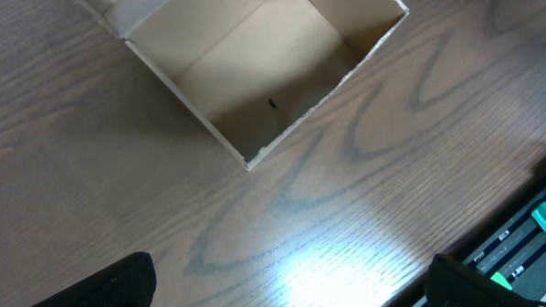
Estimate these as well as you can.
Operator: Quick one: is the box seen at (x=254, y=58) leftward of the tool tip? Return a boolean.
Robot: True
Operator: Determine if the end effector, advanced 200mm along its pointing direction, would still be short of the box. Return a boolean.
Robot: True
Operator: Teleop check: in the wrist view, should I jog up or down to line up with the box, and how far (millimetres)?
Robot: up by 32
